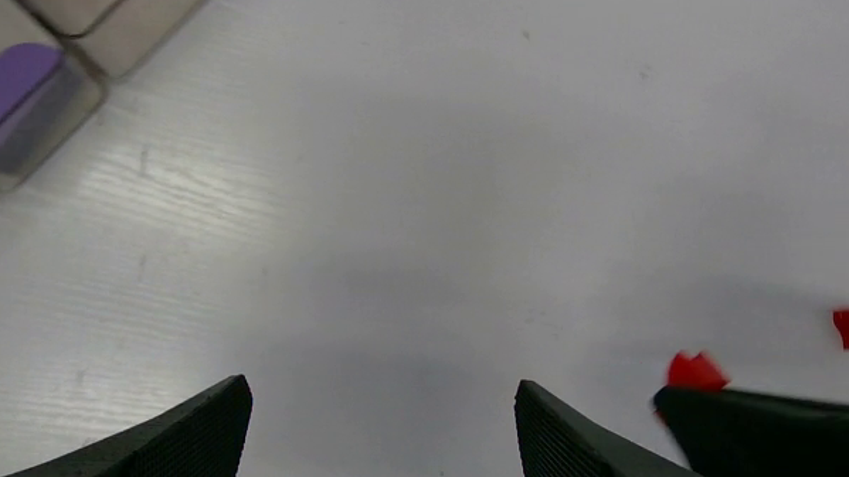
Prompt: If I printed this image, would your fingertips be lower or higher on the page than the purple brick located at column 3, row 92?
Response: lower

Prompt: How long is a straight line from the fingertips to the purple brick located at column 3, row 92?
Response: 0.219 meters

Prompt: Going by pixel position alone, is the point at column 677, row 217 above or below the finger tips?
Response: above

